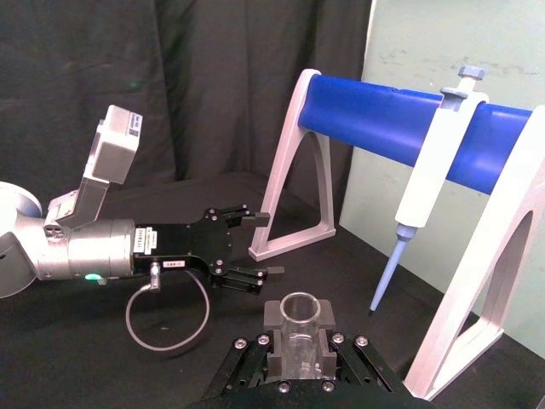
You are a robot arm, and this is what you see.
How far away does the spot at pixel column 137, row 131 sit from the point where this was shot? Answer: Along the camera's viewing axis, the spot at pixel column 137, row 131 is 238 mm out.
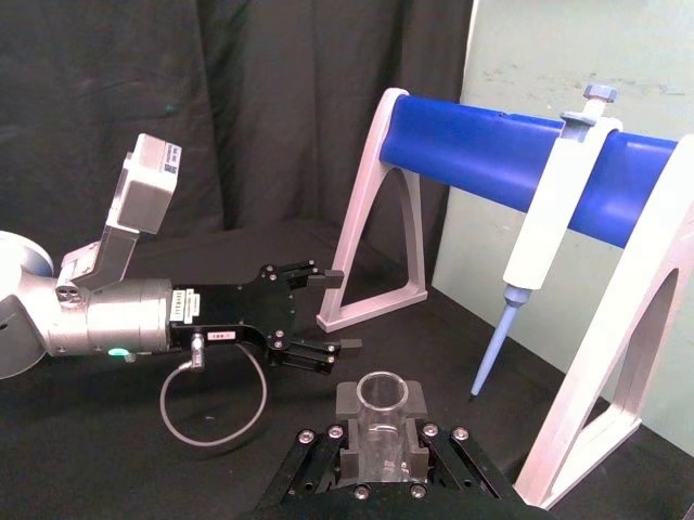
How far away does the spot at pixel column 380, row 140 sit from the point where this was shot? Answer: Along the camera's viewing axis, the spot at pixel column 380, row 140 is 452 mm out.
